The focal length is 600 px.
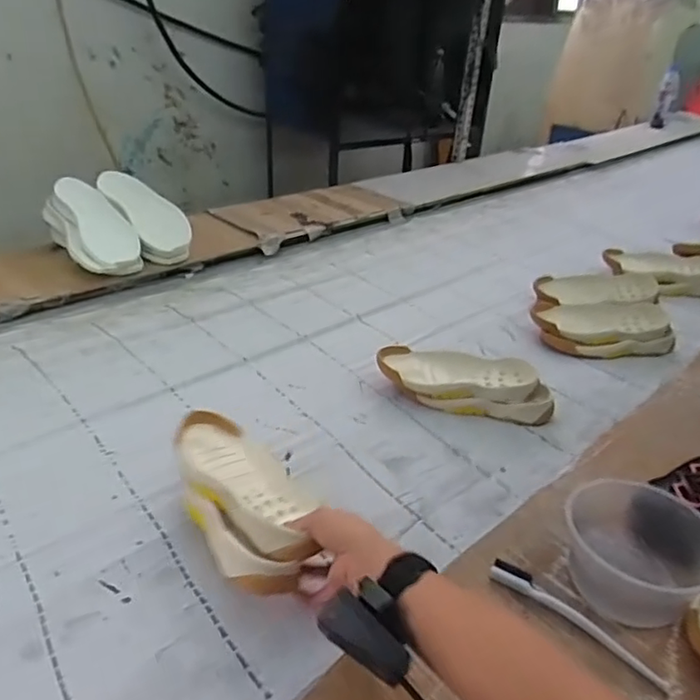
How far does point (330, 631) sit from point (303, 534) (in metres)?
0.122

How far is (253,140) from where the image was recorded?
269.3 cm

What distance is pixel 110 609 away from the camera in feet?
1.898

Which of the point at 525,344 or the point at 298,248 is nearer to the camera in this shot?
the point at 525,344

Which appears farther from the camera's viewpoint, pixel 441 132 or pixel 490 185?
pixel 441 132

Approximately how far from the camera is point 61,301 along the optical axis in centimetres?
109.1

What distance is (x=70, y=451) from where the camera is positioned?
2.513 feet

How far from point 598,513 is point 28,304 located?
0.950 m

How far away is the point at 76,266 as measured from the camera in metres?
1.147

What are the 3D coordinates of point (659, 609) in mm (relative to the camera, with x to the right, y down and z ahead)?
(264, 222, 516)

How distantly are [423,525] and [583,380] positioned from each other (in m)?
0.499

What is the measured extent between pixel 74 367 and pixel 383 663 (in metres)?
0.702

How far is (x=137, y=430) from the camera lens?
0.808 m

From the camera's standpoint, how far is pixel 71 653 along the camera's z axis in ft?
1.775

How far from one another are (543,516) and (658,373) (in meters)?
0.439

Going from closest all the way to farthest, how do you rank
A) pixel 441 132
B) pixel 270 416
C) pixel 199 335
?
pixel 270 416, pixel 199 335, pixel 441 132

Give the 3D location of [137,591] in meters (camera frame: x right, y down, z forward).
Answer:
(-0.210, 0.238, 0.596)

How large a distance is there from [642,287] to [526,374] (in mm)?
478

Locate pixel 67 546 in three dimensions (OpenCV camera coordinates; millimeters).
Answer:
(-298, 208, 639)

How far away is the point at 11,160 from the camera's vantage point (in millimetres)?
2122

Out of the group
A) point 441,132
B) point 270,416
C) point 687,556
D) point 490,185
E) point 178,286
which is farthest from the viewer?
point 441,132

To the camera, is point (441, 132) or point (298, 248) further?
point (441, 132)

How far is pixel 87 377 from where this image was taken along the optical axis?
903mm
